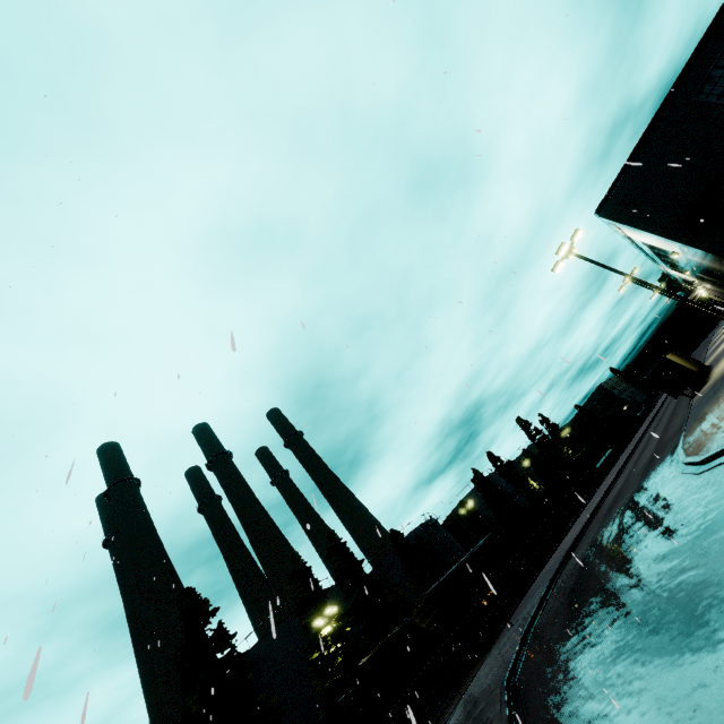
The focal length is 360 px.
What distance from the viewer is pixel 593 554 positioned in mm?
19625

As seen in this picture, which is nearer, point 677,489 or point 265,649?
point 677,489

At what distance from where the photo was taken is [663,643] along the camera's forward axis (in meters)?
7.15

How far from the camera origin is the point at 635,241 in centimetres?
1989

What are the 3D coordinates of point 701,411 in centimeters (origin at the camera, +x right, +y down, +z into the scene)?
(2001, 290, 2131)

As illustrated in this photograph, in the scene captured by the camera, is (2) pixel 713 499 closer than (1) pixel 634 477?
Yes

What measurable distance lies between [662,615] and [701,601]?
52.2 inches

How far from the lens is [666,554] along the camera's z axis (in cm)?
1049

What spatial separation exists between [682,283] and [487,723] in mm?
52920

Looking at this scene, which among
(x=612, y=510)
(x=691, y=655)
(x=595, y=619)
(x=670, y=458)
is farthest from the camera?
(x=612, y=510)

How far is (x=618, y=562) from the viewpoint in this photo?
1434cm

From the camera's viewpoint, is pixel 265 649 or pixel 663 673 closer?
pixel 663 673

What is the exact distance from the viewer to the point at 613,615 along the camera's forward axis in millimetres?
10516

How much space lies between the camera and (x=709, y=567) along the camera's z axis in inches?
307

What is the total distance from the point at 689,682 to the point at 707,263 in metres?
18.0

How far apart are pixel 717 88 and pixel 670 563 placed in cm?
1504

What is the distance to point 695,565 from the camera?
848cm

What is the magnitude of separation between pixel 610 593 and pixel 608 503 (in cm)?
2108

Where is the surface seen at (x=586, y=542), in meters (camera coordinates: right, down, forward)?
(15.07, 12.11, 24.30)

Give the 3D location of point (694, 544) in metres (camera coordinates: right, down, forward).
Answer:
(8.61, 4.74, 9.39)

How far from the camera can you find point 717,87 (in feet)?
39.2

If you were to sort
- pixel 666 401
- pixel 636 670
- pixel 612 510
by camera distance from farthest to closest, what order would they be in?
pixel 666 401
pixel 612 510
pixel 636 670

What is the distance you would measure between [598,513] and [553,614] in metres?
16.8
